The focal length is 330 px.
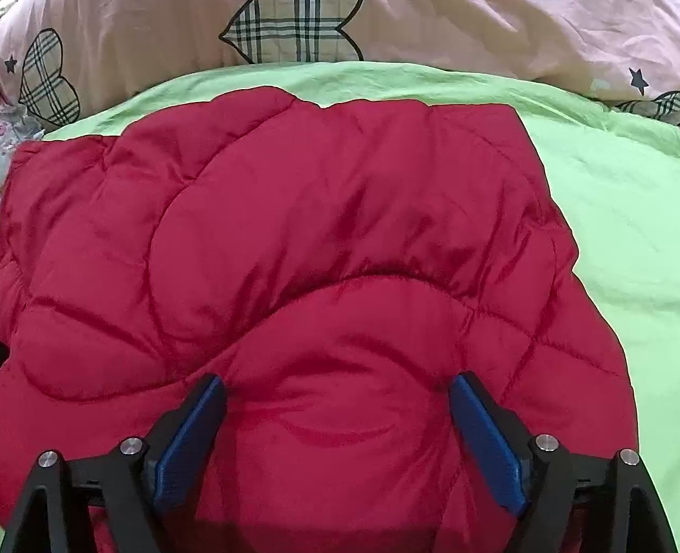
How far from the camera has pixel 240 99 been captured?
0.177m

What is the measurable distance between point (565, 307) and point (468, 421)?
6.9cm

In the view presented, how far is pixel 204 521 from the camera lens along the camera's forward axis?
0.263 feet

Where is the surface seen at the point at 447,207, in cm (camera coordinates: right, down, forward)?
(4.4, -2.9, 12.9)

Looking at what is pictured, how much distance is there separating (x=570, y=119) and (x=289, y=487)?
1.588 feet

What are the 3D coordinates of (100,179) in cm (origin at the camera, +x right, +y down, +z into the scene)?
(-16.0, -6.7, 16.9)

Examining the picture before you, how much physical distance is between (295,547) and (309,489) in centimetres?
2.1

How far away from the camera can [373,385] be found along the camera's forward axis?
0.103m

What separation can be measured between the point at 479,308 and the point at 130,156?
0.694ft

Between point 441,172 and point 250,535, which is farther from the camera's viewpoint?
point 441,172

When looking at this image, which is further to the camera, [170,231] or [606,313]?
[606,313]

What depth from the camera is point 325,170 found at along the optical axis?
5.24 inches

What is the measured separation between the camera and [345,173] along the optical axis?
0.430ft

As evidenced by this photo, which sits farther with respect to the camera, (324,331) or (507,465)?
(324,331)

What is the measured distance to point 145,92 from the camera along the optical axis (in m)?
0.366

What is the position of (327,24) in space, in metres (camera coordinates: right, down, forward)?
(-0.015, -0.318, 0.323)

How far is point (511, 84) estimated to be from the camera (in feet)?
1.071

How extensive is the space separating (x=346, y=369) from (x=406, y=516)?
0.054 meters

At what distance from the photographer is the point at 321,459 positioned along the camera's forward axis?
0.092m

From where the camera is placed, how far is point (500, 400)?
103 millimetres

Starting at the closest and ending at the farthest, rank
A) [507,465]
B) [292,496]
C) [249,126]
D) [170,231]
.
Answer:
[507,465] → [292,496] → [170,231] → [249,126]

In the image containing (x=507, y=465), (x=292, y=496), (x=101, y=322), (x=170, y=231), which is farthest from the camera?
(x=170, y=231)

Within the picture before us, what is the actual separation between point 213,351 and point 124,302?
0.044 metres
